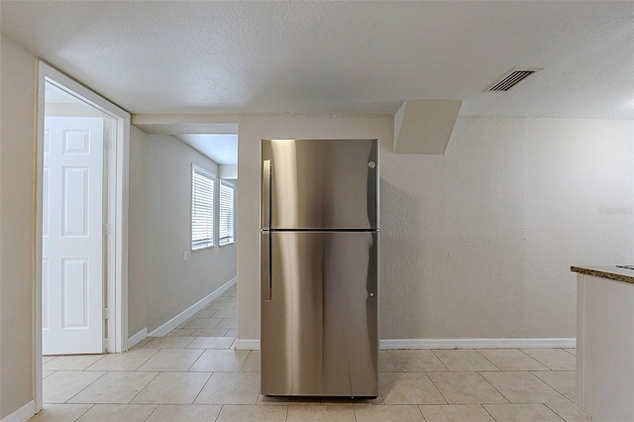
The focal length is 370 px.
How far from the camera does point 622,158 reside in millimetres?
3643

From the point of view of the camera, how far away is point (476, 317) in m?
3.55

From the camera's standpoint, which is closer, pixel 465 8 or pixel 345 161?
pixel 465 8

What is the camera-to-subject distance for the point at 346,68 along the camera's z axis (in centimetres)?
244

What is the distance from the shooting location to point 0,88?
6.55 ft

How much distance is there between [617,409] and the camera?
1.93m

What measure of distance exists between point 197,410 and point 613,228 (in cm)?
403

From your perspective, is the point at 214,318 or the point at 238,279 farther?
the point at 214,318

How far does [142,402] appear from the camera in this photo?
245 cm

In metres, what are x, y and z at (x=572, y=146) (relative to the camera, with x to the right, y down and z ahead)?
(2.49, -0.63, 3.62)

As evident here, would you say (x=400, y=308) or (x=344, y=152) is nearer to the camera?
(x=344, y=152)

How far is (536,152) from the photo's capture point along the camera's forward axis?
3598mm

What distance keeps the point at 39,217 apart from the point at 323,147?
182 centimetres

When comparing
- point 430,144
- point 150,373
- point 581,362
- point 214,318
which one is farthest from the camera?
point 214,318

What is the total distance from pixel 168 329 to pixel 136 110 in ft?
7.96

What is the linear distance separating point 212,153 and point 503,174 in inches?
159

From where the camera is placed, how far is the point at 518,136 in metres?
3.60

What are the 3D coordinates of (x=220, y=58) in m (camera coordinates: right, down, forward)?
(-0.60, -0.94, 2.29)

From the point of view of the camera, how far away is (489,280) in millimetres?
3557

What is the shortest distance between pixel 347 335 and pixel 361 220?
759 mm

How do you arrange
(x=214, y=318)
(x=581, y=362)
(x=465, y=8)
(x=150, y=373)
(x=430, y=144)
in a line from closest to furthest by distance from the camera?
(x=465, y=8)
(x=581, y=362)
(x=150, y=373)
(x=430, y=144)
(x=214, y=318)

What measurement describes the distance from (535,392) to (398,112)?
7.98 ft

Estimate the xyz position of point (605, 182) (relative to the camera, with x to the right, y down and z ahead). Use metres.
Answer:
(2.84, -0.28, 3.63)
